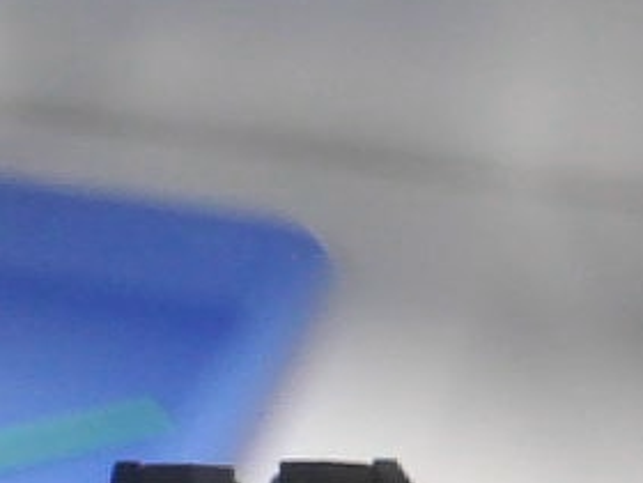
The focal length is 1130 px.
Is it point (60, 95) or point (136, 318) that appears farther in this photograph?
point (60, 95)

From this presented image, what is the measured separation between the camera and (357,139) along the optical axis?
0.565 m

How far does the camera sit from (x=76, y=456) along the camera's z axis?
0.345 meters

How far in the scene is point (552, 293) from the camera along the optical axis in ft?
1.484

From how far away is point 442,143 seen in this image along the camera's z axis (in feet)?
1.814

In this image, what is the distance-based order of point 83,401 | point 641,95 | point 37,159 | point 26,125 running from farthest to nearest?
point 26,125
point 37,159
point 641,95
point 83,401

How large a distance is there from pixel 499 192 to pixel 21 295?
231 millimetres

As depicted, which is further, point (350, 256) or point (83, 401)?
point (350, 256)

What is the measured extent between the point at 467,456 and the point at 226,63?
0.908ft

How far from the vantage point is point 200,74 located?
0.574 metres

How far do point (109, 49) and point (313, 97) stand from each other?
0.112 metres

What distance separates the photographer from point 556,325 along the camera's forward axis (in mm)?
431

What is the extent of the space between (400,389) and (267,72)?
0.227 meters

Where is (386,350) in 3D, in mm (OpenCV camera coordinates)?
(23, 39, 409)

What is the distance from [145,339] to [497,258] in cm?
15.8

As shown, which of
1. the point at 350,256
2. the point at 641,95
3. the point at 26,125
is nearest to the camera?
the point at 350,256

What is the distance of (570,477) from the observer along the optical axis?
355 millimetres

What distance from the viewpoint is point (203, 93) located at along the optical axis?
57.9 cm

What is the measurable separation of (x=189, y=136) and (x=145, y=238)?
16.7 centimetres

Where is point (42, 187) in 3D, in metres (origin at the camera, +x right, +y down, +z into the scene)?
(-0.112, -0.022, 0.447)

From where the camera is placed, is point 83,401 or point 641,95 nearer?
point 83,401

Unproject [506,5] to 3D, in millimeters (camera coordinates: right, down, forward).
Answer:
(82, -105, 514)

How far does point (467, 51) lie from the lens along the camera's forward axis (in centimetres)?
52.8
